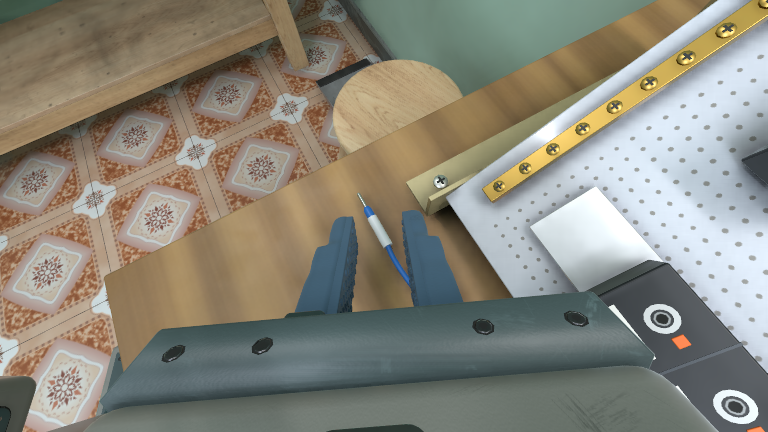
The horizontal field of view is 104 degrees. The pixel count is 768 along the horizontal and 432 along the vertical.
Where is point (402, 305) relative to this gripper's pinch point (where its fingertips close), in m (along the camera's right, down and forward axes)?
(0.014, 0.046, 0.018)

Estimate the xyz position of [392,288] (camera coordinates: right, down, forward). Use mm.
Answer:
(5, 45, 185)

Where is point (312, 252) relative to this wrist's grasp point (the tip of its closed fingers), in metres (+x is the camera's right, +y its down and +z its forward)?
(-0.044, 0.016, 0.031)

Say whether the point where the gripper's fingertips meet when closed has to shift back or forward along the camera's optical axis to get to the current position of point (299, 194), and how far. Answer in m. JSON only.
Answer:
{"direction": "forward", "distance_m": 0.046}

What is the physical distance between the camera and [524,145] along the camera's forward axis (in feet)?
0.531

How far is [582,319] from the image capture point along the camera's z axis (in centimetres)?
6.7

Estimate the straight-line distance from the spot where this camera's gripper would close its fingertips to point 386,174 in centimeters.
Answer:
6.0

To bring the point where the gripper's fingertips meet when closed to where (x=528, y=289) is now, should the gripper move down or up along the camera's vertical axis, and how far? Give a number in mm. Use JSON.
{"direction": "down", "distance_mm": 31}

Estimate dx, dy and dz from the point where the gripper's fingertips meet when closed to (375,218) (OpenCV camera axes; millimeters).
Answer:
(-3, -6, 31)

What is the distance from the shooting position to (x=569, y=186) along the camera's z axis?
151 mm

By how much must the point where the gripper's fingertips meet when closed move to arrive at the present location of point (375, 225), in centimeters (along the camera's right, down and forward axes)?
(-0.3, -0.1, 2.9)

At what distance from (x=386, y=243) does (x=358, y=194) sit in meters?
0.039

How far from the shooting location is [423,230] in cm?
13.8

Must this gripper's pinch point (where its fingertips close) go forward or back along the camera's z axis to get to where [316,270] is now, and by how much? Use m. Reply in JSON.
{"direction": "back", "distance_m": 0.047}

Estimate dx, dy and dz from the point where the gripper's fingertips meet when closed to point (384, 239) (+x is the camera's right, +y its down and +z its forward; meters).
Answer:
(0.003, 0.007, 0.025)

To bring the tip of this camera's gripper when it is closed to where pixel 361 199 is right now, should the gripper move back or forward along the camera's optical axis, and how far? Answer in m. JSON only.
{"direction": "forward", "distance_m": 0.037}

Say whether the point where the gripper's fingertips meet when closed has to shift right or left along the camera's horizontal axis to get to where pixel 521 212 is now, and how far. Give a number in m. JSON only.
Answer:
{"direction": "right", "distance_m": 0.076}

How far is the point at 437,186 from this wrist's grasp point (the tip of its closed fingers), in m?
0.060
